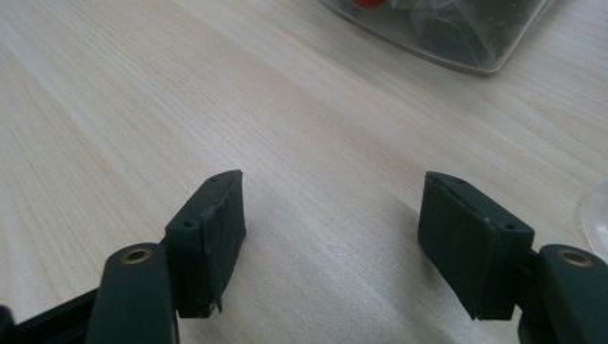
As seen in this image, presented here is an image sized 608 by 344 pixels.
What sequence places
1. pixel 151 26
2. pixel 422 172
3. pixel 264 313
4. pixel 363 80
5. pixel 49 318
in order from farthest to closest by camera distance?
pixel 151 26
pixel 363 80
pixel 422 172
pixel 264 313
pixel 49 318

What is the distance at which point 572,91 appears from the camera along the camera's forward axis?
0.457 ft

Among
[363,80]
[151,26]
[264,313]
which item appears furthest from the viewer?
[151,26]

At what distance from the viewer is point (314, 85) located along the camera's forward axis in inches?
5.55

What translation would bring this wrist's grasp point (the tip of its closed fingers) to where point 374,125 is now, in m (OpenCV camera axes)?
(0.021, -0.026, 0.017)

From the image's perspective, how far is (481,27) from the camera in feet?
0.398

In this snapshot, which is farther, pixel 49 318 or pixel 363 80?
pixel 363 80

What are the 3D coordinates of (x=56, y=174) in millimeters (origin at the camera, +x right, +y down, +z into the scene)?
(-96, 1, 120)

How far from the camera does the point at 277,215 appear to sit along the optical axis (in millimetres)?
111

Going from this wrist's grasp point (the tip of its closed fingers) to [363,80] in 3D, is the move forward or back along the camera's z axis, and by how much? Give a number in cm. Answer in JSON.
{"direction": "forward", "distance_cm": 3.0}

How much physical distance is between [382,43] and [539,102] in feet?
0.247

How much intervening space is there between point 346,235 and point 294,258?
0.76 inches

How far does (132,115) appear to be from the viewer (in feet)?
0.438

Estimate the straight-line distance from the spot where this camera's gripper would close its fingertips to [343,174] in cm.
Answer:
1.1

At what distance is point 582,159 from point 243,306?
5.48 inches

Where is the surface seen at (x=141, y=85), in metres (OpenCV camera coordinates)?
(-0.074, -0.040, 0.142)

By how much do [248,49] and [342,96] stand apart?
5.4 cm

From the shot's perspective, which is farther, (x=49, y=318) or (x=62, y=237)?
(x=62, y=237)

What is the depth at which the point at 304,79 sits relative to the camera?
143mm

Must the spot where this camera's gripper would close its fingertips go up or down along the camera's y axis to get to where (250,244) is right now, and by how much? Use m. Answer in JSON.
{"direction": "down", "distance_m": 0.018}

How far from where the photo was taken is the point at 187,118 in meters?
0.132

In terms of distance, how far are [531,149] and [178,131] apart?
0.471 feet

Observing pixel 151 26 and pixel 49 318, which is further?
pixel 151 26

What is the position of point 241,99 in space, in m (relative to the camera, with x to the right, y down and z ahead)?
(-0.027, -0.032, 0.137)

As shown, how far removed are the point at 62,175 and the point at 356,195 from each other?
113 millimetres

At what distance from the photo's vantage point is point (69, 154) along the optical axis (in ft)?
0.409

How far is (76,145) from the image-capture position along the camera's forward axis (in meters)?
0.127
